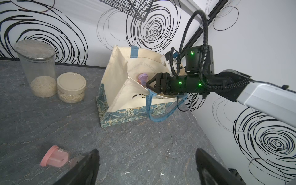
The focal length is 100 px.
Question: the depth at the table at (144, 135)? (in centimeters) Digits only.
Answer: 43.4

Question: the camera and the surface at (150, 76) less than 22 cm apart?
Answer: no

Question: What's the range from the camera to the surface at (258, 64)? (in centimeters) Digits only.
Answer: 49.9

